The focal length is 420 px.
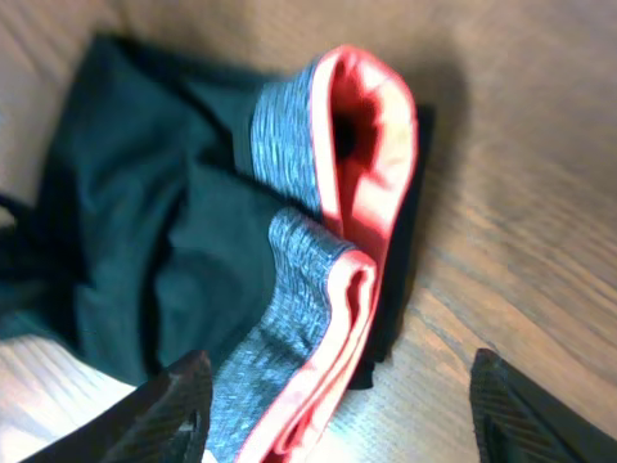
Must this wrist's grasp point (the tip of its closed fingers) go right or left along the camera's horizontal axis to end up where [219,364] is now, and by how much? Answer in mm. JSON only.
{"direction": "left", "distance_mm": 51}

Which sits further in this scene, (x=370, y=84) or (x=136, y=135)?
(x=136, y=135)

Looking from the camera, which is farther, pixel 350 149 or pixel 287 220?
pixel 350 149

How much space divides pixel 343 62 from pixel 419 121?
0.08 metres

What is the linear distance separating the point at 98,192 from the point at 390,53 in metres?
0.18

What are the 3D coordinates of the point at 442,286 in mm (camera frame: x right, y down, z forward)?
(75, 30, 228)

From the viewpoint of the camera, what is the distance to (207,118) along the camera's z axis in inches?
9.27

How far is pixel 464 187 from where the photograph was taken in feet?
0.74

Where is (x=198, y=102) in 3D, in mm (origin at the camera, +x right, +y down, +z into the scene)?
(-61, -73, 239)

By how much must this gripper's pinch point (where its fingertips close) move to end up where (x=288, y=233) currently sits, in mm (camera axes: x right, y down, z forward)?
(-15, -34, 86)

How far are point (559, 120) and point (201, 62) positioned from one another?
218 mm

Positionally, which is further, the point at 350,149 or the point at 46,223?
the point at 46,223

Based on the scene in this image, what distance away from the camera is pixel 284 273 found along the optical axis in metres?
0.19

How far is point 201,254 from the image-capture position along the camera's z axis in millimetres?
232

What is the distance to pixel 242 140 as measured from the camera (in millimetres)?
206

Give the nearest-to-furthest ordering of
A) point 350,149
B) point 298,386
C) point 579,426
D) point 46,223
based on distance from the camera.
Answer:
point 579,426 → point 298,386 → point 350,149 → point 46,223

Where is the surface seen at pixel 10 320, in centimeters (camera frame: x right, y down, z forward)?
(-16.2, 4.9, 23.9)

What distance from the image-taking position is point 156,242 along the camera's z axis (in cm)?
23.5

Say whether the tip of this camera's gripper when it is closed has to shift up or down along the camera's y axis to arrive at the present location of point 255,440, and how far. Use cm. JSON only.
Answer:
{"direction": "down", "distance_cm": 5.3}

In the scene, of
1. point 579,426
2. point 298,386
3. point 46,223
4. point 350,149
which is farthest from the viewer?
point 46,223

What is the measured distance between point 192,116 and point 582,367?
0.816 feet

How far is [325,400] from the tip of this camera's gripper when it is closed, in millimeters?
98

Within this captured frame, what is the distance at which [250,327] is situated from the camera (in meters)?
0.21

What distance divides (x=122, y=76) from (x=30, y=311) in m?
0.14

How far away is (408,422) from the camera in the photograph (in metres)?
0.23

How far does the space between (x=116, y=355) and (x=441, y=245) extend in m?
0.19

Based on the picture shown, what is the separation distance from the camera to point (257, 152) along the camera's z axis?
0.652ft
